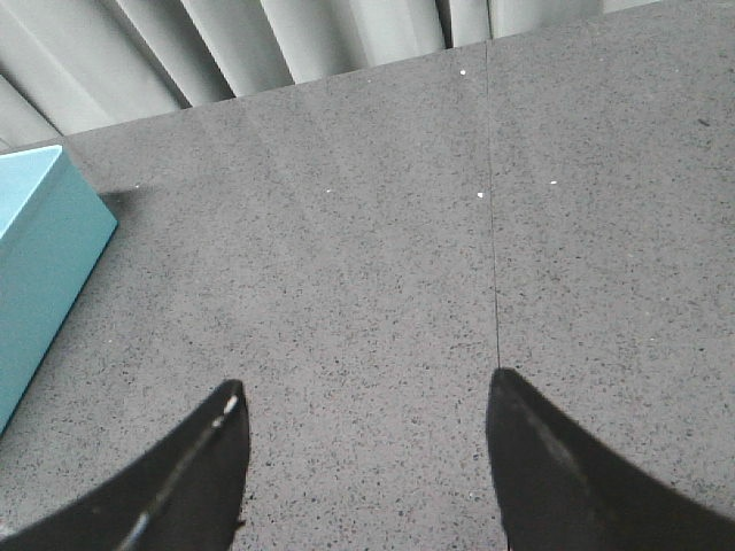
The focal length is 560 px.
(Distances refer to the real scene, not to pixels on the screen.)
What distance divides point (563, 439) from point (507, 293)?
0.34 meters

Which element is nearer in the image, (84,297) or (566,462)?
(566,462)

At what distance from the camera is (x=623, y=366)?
35.2 cm

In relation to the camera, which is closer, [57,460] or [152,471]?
[152,471]

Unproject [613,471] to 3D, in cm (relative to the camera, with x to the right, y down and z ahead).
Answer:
(3.3, 2.8, 7.6)

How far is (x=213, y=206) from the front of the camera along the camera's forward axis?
1.932 feet

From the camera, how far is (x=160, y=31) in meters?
0.67

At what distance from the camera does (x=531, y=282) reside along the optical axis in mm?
410

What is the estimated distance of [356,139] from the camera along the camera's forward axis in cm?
58.2

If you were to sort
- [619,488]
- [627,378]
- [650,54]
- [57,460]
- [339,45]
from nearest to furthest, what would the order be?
[619,488] → [627,378] → [57,460] → [650,54] → [339,45]

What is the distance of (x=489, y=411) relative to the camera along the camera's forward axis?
0.11m

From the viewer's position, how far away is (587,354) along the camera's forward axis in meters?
0.36

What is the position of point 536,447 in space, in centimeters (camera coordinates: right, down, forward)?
(2.6, 2.8, 8.5)

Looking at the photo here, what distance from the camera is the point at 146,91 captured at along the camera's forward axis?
0.73 m

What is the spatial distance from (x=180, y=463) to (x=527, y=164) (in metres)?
0.45

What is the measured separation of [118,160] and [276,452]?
475mm

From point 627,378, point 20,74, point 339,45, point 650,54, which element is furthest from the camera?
point 20,74

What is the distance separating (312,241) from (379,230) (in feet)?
0.21

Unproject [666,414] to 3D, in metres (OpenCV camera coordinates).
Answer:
(0.173, 0.088, 0.327)

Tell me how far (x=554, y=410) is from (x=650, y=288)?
0.32 m

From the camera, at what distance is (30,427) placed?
47.7 cm

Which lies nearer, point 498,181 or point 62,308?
point 498,181

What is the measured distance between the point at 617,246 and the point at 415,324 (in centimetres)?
15.5
